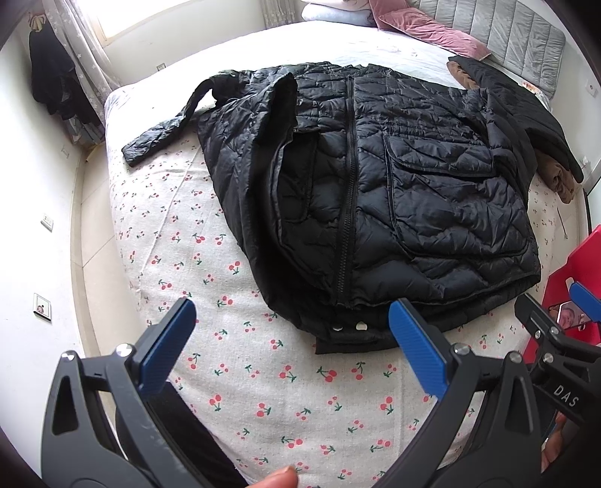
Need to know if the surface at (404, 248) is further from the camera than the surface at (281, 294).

yes

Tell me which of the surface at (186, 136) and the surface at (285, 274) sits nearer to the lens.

the surface at (285, 274)

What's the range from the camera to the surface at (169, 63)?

approx. 1.523 meters

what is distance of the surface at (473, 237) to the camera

approx. 0.201 meters

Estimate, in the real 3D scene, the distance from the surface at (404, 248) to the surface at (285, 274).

approx. 0.126 meters

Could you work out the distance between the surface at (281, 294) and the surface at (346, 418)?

approx. 0.130 meters

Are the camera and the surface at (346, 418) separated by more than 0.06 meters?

yes

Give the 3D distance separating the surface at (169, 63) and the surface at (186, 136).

approx. 2.081 meters

